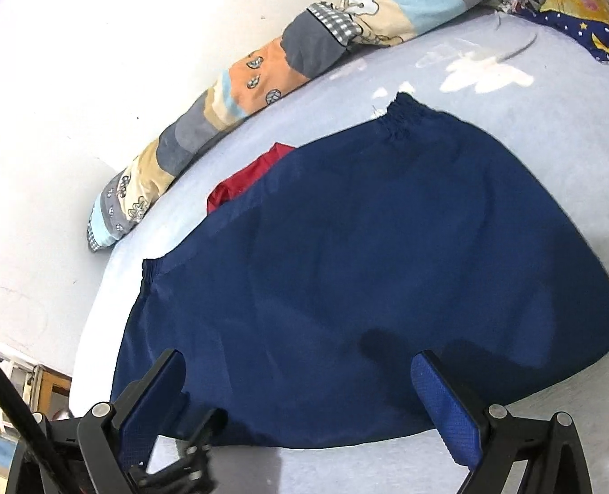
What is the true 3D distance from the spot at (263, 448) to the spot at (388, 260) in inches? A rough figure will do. About 7 inches, straight-line.
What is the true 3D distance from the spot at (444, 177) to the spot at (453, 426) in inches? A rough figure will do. About 7 inches, straight-line.
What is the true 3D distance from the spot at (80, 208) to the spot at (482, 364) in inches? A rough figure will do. About 59 inches, straight-line.
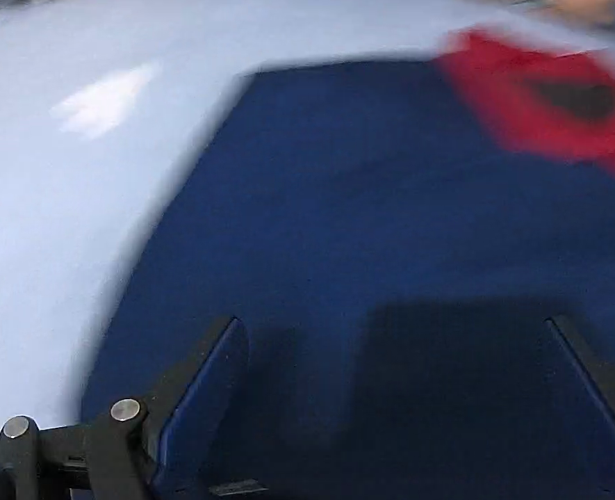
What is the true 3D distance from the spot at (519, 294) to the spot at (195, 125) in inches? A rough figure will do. About 9 inches, straight-line.
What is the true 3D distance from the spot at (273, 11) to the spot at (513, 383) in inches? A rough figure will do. About 15 inches, straight-line.
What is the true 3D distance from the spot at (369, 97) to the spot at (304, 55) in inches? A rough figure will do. About 4 inches, straight-line.
